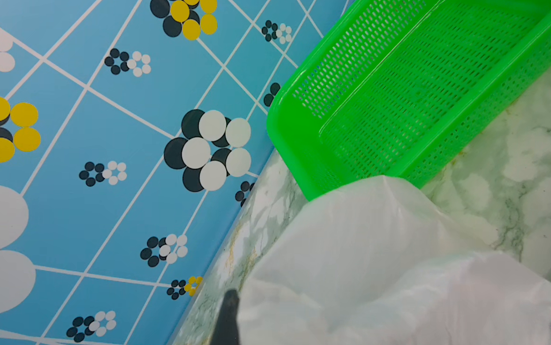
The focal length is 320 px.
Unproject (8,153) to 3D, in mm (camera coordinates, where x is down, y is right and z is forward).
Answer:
(-25, -380, 408)

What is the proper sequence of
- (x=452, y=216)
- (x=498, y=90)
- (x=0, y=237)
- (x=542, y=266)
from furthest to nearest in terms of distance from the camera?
(x=0, y=237) → (x=452, y=216) → (x=498, y=90) → (x=542, y=266)

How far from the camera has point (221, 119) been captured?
1.911ft

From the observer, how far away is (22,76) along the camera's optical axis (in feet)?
1.284

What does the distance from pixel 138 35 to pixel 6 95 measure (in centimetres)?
20.1

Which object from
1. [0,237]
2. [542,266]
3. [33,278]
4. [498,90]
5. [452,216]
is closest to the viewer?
[542,266]

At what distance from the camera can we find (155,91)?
501mm

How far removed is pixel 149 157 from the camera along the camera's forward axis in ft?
1.724

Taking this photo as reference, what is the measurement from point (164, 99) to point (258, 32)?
0.219 meters

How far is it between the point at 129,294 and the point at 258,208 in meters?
0.272

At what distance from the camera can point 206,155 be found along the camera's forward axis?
0.585 m

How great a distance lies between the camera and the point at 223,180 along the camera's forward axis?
0.618 metres

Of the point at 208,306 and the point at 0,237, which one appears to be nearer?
the point at 0,237

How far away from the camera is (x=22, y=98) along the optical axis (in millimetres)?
399

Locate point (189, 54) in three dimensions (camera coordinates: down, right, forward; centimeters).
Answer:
(-19.4, -15.0, 51.6)

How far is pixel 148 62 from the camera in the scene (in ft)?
1.580

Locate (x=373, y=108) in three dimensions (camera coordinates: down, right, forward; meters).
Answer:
(-0.096, 0.147, 0.497)

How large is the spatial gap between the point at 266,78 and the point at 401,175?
0.367 meters

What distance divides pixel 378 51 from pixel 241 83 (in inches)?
9.54

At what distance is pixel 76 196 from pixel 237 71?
0.340 m

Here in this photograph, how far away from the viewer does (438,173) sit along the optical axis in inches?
15.88
